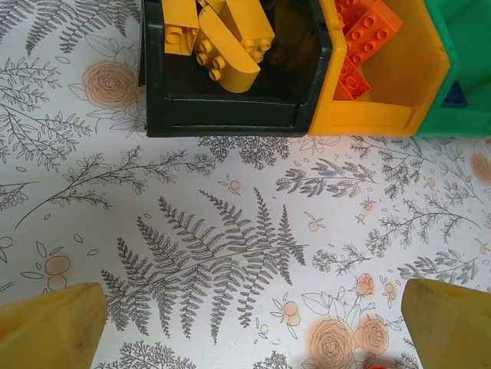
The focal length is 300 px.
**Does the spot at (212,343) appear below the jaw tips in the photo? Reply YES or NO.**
YES.

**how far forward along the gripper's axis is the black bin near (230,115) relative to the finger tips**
Around 13.0 centimeters.

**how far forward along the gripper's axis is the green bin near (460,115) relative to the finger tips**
Around 22.4 centimeters.

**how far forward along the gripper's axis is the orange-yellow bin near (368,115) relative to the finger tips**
Around 17.7 centimeters.

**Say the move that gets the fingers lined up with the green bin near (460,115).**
Right by 20.7 centimeters, up by 0.6 centimeters.

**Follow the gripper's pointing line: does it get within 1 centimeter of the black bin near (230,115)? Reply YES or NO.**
NO.

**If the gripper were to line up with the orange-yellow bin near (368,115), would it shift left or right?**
Right.

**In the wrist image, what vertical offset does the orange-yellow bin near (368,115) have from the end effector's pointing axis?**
Up by 1.6 centimeters.

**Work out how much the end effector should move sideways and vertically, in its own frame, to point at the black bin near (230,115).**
Left by 1.4 centimeters, up by 2.6 centimeters.

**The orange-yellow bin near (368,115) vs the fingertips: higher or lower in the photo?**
Higher.

